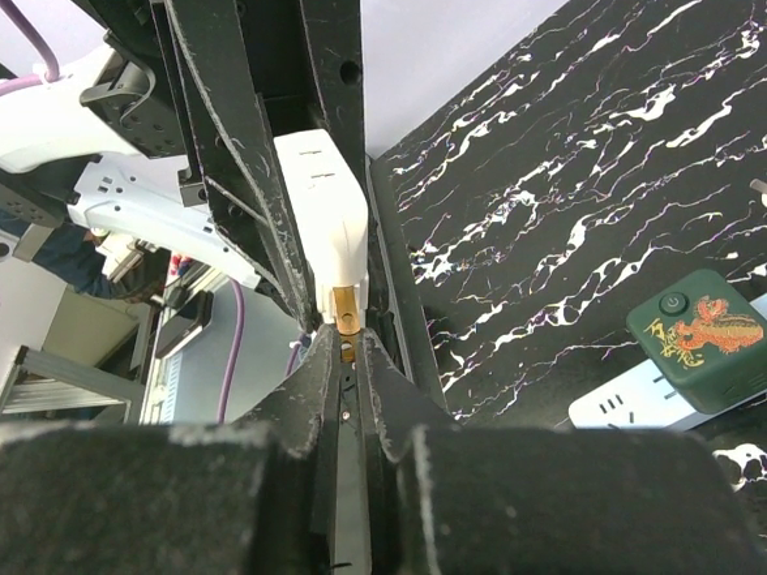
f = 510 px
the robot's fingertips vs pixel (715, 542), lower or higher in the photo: higher
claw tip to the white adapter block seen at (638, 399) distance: 28 centimeters
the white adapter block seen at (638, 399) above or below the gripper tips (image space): below
